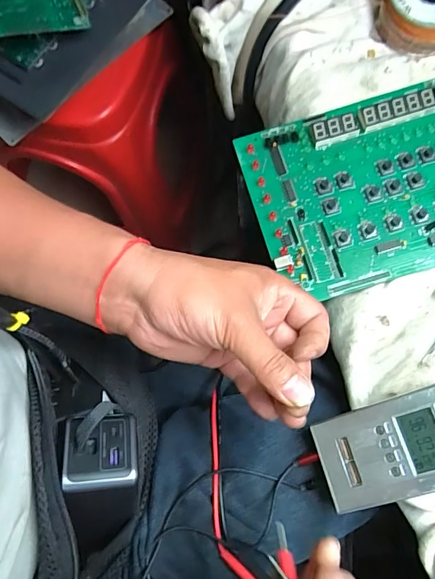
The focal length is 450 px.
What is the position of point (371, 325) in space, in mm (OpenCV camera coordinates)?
(123, 29, 346)

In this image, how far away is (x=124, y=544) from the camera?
1.152ft

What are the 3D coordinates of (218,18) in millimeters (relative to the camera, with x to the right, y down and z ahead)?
(3, -253, 432)

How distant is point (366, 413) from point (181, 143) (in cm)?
62.5

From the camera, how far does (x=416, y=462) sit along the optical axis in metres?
0.30

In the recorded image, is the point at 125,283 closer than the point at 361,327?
Yes

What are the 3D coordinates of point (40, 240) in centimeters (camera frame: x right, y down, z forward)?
(-10.6, -2.9, 27.7)

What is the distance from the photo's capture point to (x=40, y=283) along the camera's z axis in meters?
0.28

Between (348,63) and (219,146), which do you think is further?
(219,146)

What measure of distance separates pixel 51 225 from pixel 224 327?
12.4cm

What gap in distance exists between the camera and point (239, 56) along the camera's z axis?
1.542ft

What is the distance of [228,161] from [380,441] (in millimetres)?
623

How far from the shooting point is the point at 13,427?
0.28m

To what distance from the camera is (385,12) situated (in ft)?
1.29

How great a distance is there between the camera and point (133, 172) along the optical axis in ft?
2.45

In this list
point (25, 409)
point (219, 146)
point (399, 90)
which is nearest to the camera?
point (25, 409)

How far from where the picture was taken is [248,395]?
0.981 feet

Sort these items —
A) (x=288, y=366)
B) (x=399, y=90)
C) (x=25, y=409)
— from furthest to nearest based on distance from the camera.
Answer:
(x=399, y=90) > (x=25, y=409) > (x=288, y=366)

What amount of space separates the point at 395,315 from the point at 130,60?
1.700 ft

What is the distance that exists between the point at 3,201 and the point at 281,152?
0.725 ft

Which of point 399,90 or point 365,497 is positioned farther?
point 399,90

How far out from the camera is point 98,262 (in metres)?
0.27

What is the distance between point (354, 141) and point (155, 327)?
241mm
